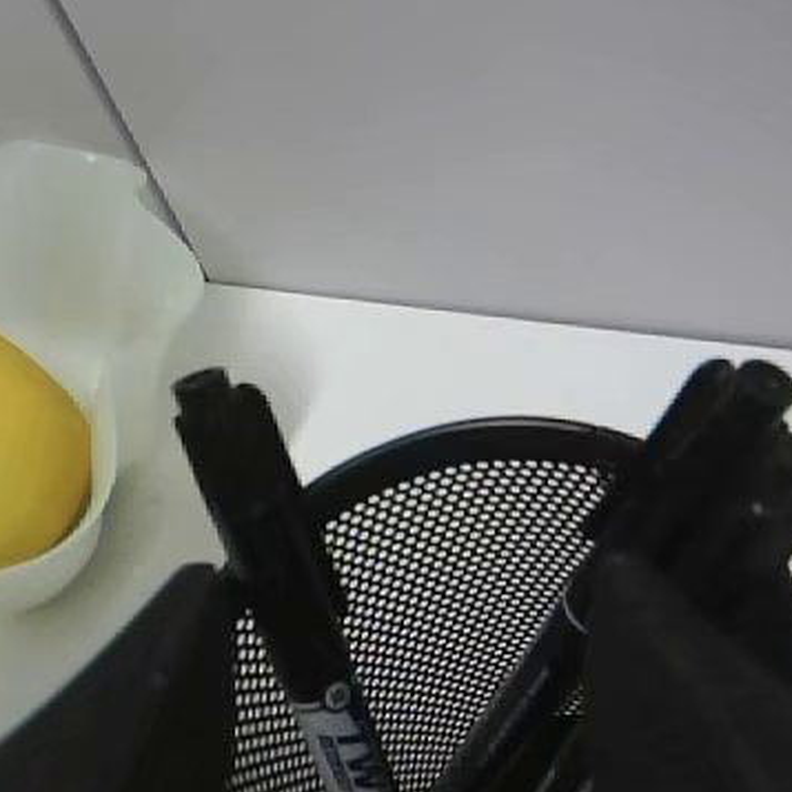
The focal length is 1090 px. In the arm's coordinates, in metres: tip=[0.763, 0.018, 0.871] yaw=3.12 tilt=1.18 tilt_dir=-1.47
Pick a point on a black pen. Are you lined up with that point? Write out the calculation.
Black pen: at (289, 595)
Spot straight below the gripper: (485, 782)
Gap right in the image ≈ -0.010 m
Gap up in the image ≈ 0.003 m
Image right, in the arm's axes = (cos(yaw), sin(yaw)) = (cos(3.12), sin(3.12)) = (-1.000, 0.022)
Image up, in the arm's axes = (-sin(yaw), cos(yaw)) = (-0.022, -1.000)
Move = gap right × image right + gap up × image up = -0.010 × (-1.000, 0.022) + 0.003 × (-0.022, -1.000) = (0.010, -0.003) m
Target = tip + move = (0.763, 0.018) + (0.010, -0.003) = (0.773, 0.015) m
Length of the move = √(0.010² + (-0.003)²) = 0.010 m
Lined up (within 0.02 m)? 0.010 < 0.02, so yes
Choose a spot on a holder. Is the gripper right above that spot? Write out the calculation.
Holder: at (462, 529)
Spot straight below the gripper: (485, 782)
Gap right in the image ≈ 0.001 m
Gap up in the image ≈ 0.037 m
Image right, in the arm's axes = (cos(yaw), sin(yaw)) = (cos(3.12), sin(3.12)) = (-1.000, 0.022)
Image up, in the arm's axes = (-sin(yaw), cos(yaw)) = (-0.022, -1.000)
Move = gap right × image right + gap up × image up = 0.001 × (-1.000, 0.022) + 0.037 × (-0.022, -1.000) = (-0.002, -0.037) m
Target = tip + move = (0.763, 0.018) + (-0.002, -0.037) = (0.761, -0.019) m
Length of the move = √((-0.002)² + (-0.037)²) = 0.037 m
Lined up (within 0.02 m)? 0.037 ≥ 0.02, so no
